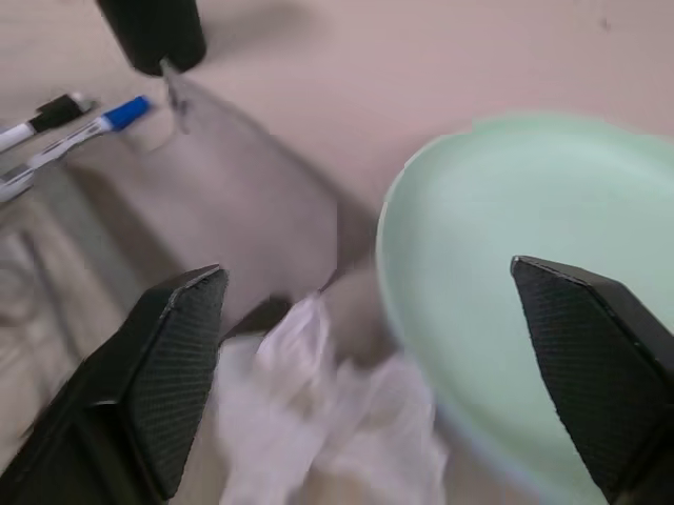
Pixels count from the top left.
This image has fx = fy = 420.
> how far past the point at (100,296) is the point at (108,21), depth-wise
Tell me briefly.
It's 8.2 centimetres farther away.
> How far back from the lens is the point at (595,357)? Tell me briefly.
7.0 centimetres or so.
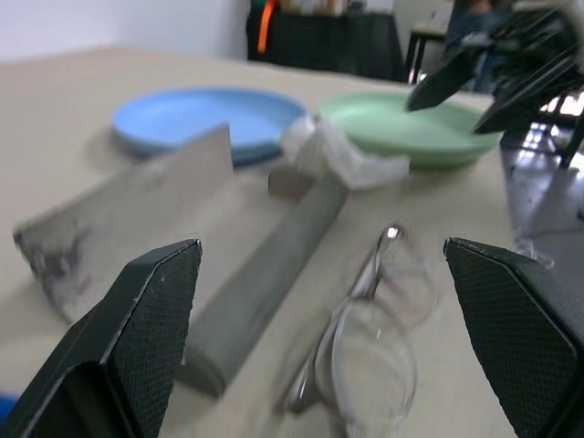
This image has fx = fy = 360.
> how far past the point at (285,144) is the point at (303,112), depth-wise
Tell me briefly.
It's 11.0 centimetres farther away.
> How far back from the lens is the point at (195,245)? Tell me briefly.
10.2 centimetres or so.
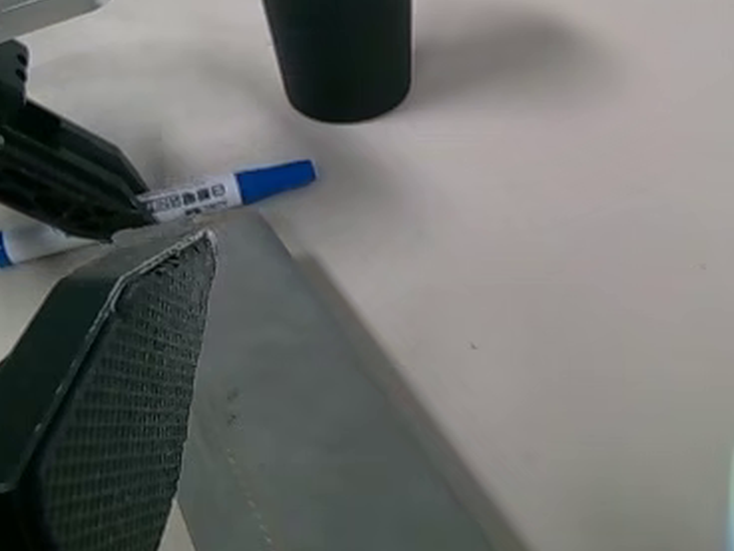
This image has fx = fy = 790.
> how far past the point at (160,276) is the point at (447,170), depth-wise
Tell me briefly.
It's 23.2 centimetres farther away.
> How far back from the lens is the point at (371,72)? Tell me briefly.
33.3 centimetres or so.
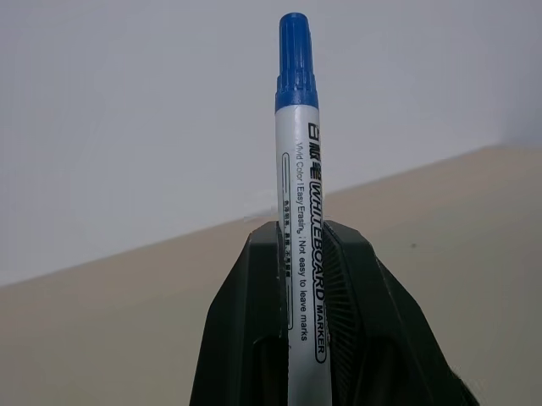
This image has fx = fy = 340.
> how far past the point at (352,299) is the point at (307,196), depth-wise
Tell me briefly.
It's 2.9 centimetres farther away.
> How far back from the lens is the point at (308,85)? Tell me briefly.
10.0 centimetres or so.
